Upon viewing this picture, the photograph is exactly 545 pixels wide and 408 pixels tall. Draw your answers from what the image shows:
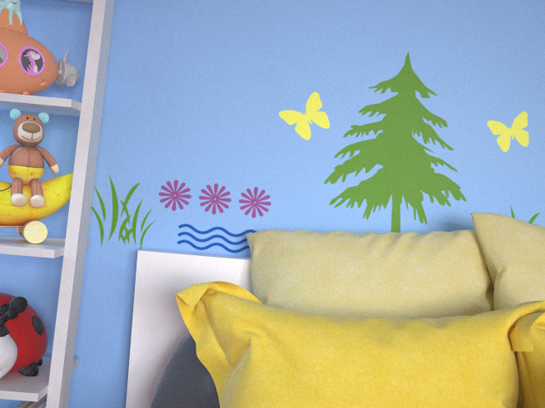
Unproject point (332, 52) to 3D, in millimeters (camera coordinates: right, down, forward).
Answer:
(145, -364, 1783)

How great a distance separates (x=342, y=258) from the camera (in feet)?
5.02

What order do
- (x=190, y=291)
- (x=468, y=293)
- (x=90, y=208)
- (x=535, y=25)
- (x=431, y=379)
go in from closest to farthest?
(x=431, y=379), (x=190, y=291), (x=468, y=293), (x=90, y=208), (x=535, y=25)

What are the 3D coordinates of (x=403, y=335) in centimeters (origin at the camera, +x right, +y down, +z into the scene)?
(22, 22, 119)

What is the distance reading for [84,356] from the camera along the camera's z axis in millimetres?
1817

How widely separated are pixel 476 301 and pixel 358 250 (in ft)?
0.87

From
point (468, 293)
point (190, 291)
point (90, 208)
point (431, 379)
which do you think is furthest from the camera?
point (90, 208)

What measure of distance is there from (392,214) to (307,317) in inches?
24.2

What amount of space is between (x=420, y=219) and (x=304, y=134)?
1.15 ft

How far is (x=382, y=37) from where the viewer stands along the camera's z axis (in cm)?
178

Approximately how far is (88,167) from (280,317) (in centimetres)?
61

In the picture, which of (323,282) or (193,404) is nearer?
(193,404)

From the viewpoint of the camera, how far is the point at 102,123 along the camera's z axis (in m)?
1.80

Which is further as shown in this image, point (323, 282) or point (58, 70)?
point (58, 70)

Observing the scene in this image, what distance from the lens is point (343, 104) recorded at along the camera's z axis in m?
1.79

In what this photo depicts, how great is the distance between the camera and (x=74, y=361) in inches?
68.1

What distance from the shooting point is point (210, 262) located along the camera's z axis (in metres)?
1.72

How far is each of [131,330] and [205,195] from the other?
376mm

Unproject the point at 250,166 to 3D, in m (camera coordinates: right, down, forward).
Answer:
(-0.05, -0.09, 1.79)

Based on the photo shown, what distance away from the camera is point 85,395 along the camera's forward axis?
1820mm

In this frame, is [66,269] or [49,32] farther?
[49,32]

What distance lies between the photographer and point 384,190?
179 centimetres

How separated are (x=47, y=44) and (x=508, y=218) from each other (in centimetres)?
114
